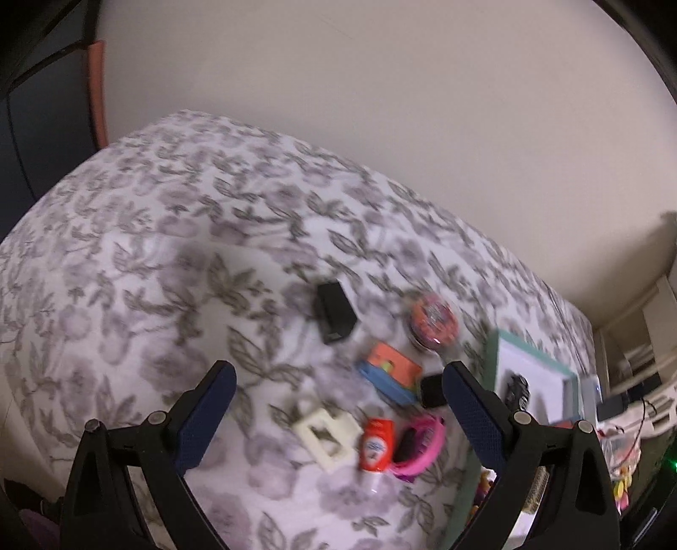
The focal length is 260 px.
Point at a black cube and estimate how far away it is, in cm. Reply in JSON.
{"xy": [335, 312], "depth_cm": 24.3}
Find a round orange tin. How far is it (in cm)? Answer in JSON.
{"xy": [433, 322], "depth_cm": 28.1}
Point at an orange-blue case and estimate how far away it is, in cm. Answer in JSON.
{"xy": [390, 372], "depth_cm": 24.5}
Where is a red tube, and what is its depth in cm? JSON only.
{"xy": [375, 441], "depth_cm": 20.5}
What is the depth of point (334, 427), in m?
0.201
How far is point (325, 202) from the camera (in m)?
0.388
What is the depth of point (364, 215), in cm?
39.3
